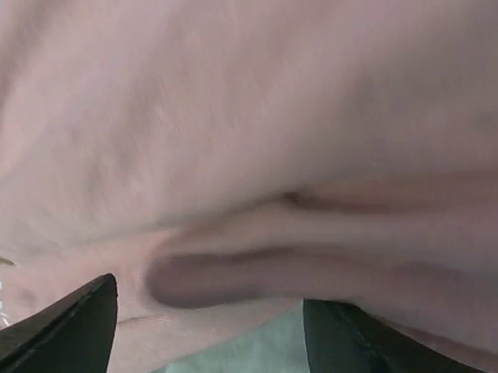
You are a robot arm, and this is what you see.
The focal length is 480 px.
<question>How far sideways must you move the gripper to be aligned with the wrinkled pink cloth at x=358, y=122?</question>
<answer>Should be 3.6 centimeters to the right.</answer>
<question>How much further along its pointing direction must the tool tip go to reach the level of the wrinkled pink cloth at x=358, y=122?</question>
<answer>Approx. 0.9 centimeters.</answer>
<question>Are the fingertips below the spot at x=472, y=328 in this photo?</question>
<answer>No.</answer>
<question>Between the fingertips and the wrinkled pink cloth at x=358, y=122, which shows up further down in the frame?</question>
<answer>In the frame, the fingertips appear further down.</answer>
